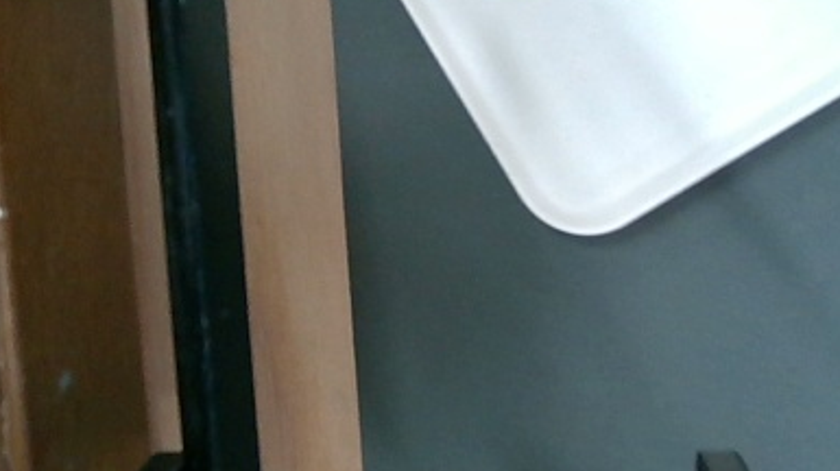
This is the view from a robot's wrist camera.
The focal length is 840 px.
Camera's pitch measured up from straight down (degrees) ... 27
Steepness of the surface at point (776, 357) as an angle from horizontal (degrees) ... 0
